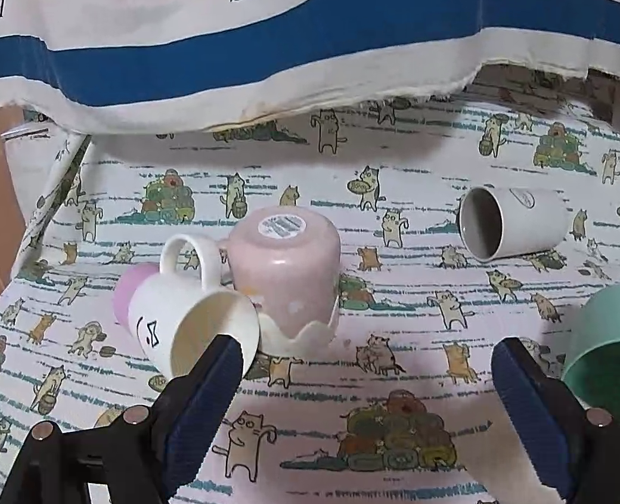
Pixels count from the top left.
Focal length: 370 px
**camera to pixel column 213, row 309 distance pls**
I'd estimate 0.242 m.

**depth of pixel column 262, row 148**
It's roughly 0.412 m from the lens.

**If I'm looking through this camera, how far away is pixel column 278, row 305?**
Around 0.248 m.

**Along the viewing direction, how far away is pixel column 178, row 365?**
It's about 0.216 m away.

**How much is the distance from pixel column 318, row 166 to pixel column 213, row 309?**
Approximately 0.235 m.

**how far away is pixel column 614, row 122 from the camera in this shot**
Pixel column 614, row 122 sits about 0.376 m away.

